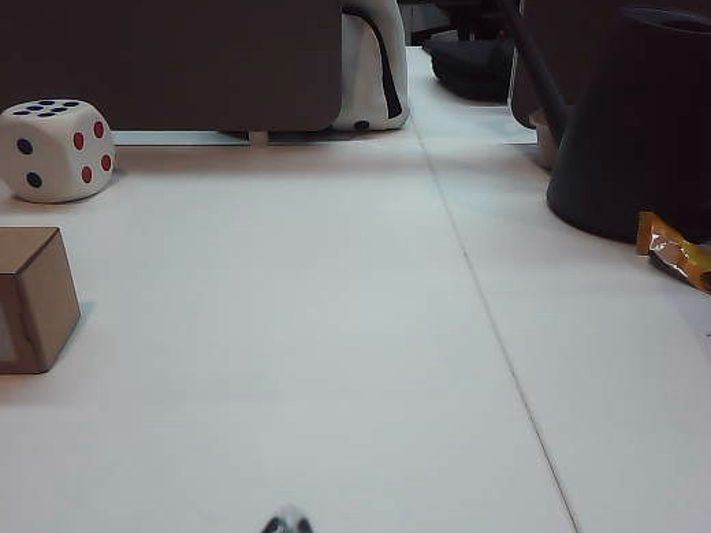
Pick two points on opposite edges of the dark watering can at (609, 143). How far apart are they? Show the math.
Physical size ≈ 18.5 cm
Opposite edges: (587, 230), (647, 5)
Size in the image = √((647 − 587)² + (230 − 5)²) = 233 px
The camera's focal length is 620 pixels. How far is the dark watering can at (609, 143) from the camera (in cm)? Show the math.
Depth = focal length × physical size ÷ size in the image = 620 × 18.5 ÷ 233 = 49.2 cm
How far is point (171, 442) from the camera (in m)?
0.32
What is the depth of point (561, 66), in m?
0.68
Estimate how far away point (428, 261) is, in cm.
49.3
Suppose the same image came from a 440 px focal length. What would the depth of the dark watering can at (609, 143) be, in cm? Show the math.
Depth = focal length × physical size ÷ size in the image = 440 × 18.5 ÷ 233 = 34.9 cm
